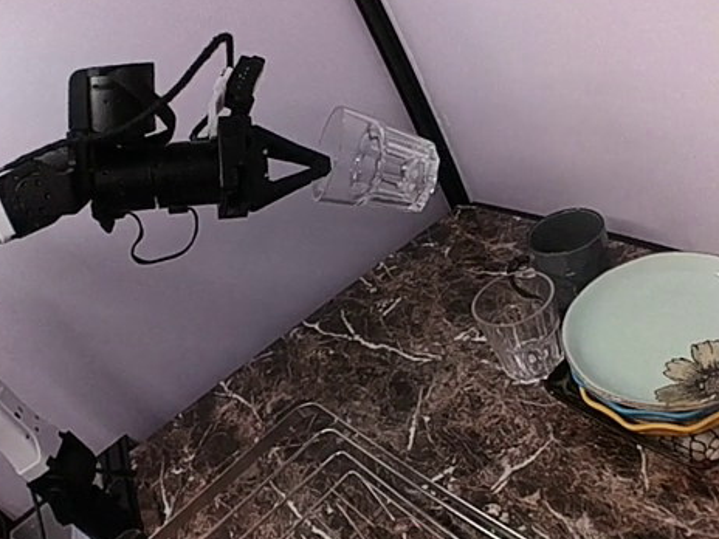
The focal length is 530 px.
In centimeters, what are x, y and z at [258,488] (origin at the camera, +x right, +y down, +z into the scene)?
(-11.8, 24.8, 56.3)

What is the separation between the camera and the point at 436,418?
535 mm

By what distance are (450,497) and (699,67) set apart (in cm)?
48.5

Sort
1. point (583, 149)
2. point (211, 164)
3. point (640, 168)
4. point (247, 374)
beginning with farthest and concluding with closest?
point (247, 374) → point (583, 149) → point (640, 168) → point (211, 164)

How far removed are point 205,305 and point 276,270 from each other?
12.9 cm

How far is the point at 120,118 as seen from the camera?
375mm

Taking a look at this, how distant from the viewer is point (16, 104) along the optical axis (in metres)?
0.615

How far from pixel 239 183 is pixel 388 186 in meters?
0.123

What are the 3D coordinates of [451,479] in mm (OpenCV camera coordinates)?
(84, 193, 458)

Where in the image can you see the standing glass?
[518,324]

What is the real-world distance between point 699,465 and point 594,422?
0.120 m

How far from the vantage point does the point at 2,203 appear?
1.216 feet

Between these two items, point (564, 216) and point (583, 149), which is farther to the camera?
point (583, 149)

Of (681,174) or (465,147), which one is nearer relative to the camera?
(681,174)

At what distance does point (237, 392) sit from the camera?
750 mm

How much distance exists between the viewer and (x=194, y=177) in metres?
0.413

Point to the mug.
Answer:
[572,250]

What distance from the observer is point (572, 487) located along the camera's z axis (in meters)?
0.391

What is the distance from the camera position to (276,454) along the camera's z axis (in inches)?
23.54
